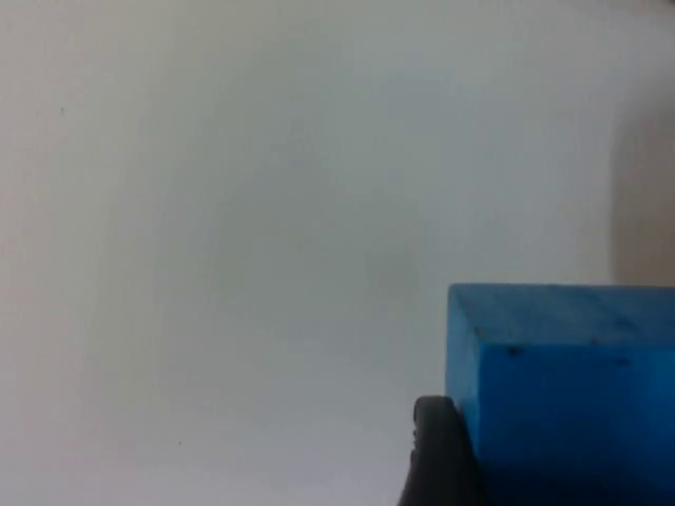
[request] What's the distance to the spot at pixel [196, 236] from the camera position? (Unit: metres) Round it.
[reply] 0.31
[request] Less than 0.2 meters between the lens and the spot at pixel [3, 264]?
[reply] no
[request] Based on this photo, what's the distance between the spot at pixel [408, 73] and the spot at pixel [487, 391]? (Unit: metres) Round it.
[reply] 0.25
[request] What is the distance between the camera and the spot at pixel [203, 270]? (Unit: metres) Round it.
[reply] 0.31
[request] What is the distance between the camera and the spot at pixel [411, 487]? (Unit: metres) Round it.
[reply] 0.08
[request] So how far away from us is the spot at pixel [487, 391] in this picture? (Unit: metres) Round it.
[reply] 0.10
